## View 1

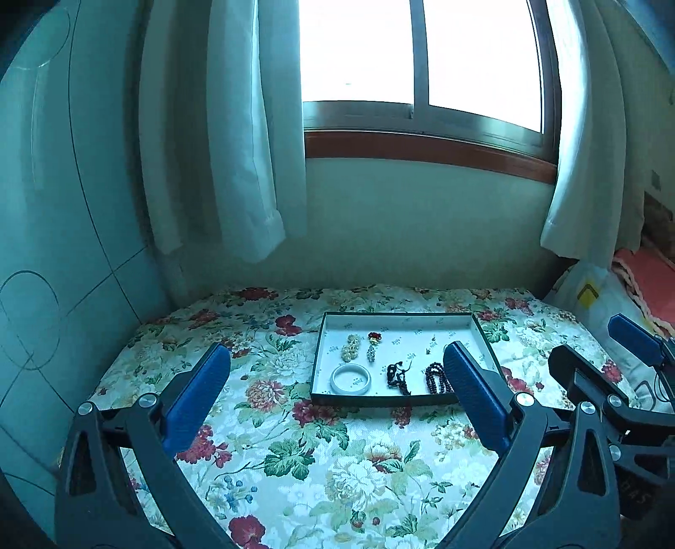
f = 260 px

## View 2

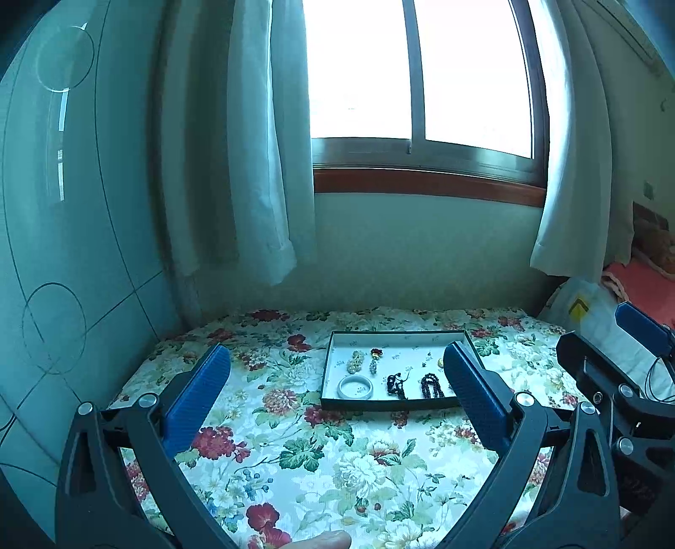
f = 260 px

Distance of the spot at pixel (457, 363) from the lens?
0.097 metres
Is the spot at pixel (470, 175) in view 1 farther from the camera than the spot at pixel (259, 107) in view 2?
Yes
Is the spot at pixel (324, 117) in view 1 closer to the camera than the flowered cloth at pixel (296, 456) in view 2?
No
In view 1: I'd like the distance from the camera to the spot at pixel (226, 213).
0.468 metres
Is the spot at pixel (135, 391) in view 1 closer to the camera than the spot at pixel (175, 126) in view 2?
Yes
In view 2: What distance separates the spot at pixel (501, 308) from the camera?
0.744 metres
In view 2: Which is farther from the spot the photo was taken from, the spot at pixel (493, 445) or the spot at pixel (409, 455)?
The spot at pixel (409, 455)
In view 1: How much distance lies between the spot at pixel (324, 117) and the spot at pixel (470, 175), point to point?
0.457 metres
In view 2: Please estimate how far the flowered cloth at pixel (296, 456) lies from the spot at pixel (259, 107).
0.655 metres
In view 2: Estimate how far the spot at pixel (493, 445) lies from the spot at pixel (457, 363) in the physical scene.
0.041 metres
